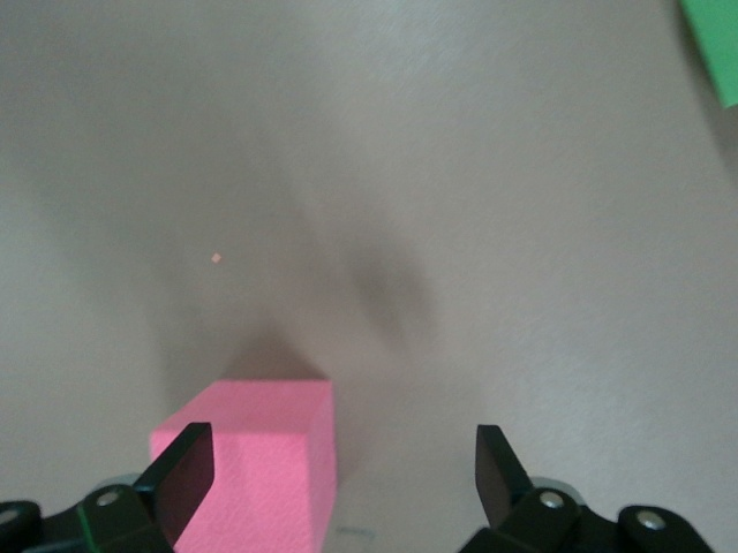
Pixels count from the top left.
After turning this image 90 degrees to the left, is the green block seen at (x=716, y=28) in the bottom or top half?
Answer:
Top.
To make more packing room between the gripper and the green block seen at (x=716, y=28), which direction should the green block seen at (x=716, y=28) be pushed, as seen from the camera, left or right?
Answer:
Right.
